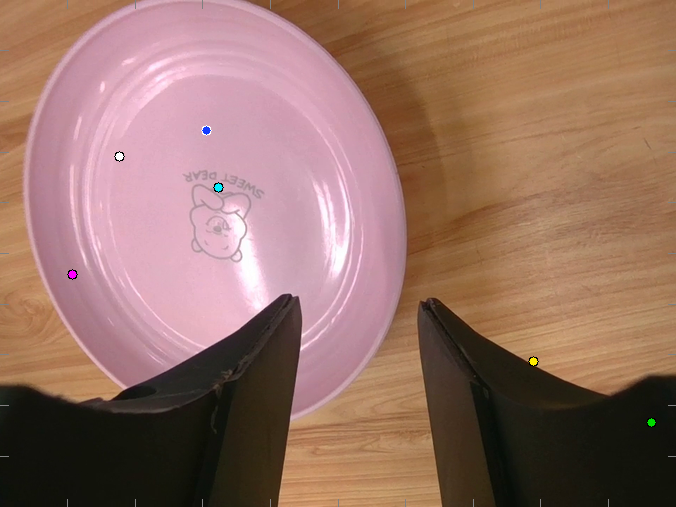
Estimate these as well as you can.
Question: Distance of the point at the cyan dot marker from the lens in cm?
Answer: The point at the cyan dot marker sits about 22.1 cm away.

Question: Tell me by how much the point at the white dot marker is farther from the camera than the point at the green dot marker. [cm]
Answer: Just about 19.6 cm.

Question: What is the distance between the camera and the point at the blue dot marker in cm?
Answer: 21.7 cm or so.

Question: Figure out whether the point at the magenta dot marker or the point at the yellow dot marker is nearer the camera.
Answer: The point at the yellow dot marker is closer.

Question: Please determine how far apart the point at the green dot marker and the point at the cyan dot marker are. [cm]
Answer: Straight line: 21.0 cm.

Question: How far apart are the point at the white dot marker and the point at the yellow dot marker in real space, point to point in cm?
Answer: I'd say 22.4 cm.

